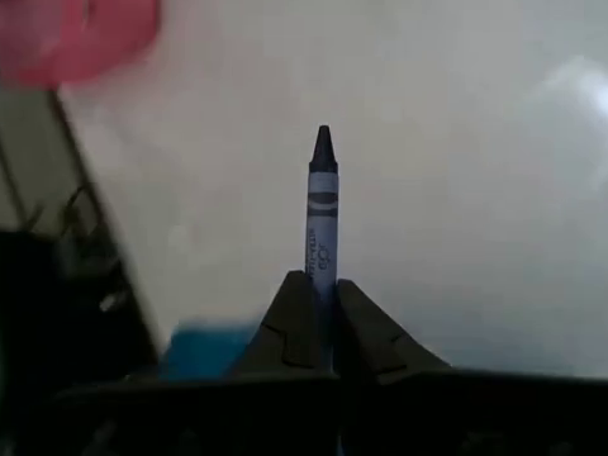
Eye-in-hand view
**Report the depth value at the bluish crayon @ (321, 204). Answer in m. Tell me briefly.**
The z-distance from the camera to the bluish crayon @ (321, 204) is 0.10m.

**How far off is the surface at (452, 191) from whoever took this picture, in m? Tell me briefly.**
The surface at (452, 191) has a depth from the camera of 0.27m.

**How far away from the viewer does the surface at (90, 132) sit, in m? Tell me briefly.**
The range from the camera to the surface at (90, 132) is 0.50m.

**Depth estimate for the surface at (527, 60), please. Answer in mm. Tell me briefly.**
The distance between the lens and the surface at (527, 60) is 254mm.

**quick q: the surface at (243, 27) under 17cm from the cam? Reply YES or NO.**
NO

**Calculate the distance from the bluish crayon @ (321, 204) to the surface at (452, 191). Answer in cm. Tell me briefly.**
As the crow flies, the bluish crayon @ (321, 204) to the surface at (452, 191) is 20cm.

